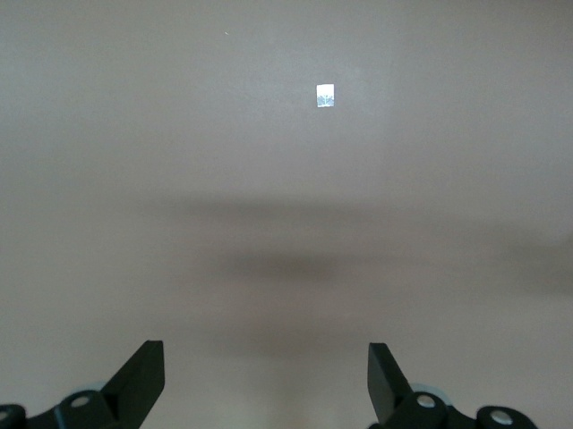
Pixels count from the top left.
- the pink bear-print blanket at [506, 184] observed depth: Not in view.
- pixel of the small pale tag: [326, 96]
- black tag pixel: Not in frame.
